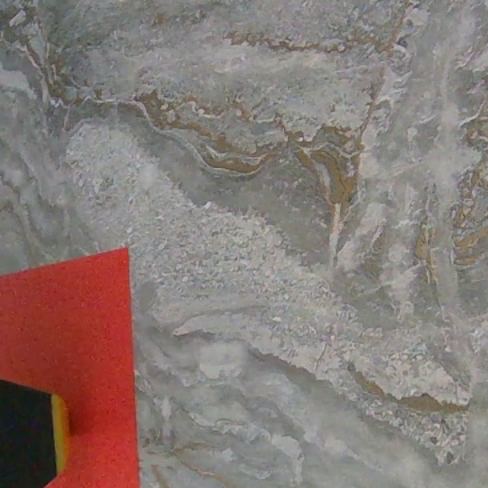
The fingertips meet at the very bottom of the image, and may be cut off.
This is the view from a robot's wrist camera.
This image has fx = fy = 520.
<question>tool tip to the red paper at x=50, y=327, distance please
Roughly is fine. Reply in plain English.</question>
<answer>The red paper at x=50, y=327 is located 21 cm from the end effector's fingertips.</answer>
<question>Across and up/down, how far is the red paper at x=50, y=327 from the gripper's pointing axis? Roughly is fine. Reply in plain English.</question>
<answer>To center the red paper at x=50, y=327 on the tool axis, the gripper moves 10 cm to the left and 7 cm down.</answer>
